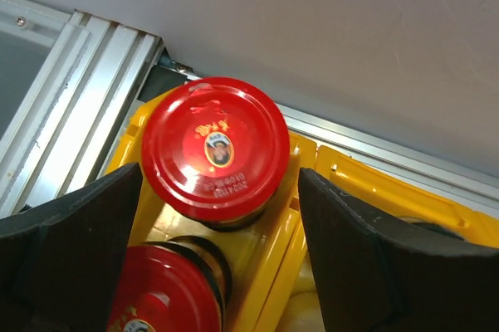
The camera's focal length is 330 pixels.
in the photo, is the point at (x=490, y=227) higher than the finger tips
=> no
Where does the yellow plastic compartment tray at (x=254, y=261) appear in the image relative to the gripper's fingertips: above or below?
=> below
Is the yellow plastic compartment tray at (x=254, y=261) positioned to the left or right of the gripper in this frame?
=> right
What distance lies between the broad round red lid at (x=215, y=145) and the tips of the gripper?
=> about 0.6 inches
